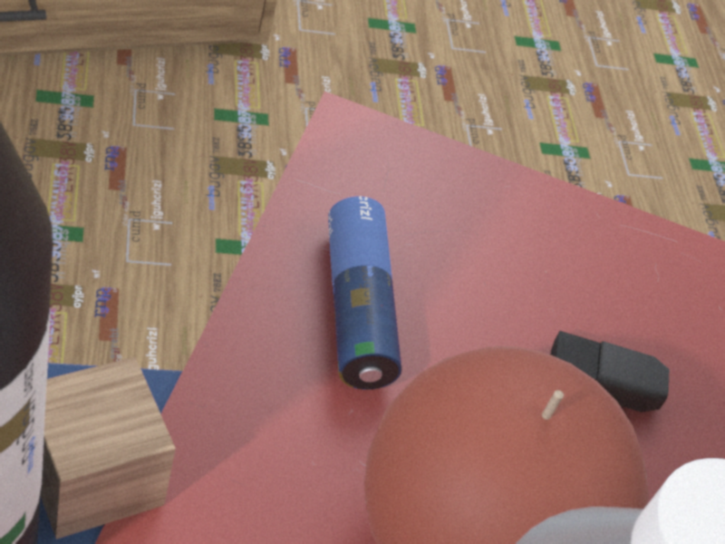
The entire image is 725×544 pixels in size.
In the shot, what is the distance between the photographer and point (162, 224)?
1.306m

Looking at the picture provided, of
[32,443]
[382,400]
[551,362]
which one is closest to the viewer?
[32,443]

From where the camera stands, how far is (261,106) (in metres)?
1.451

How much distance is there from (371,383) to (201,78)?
108.5 centimetres

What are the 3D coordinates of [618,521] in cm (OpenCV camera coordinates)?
(5.1, 5.0, 25.3)

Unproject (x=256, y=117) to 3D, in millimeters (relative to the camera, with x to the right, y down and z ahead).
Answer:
(-121, -175, 1438)

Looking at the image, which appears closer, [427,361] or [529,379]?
[529,379]

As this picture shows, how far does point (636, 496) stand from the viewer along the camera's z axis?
346 mm

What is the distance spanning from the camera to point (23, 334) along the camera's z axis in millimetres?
258

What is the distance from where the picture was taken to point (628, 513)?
258 millimetres

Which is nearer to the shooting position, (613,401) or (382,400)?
(613,401)

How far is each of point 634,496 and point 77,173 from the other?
1.061 m

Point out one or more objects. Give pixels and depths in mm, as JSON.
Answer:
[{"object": "plug", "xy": [617, 370], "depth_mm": 439}, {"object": "battery", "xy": [363, 295], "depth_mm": 425}]

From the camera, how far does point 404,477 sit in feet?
1.121

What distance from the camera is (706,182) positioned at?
1.537m

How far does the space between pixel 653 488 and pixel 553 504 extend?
10.9cm

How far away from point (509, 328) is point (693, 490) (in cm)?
22.7

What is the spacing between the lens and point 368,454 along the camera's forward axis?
36.8 cm
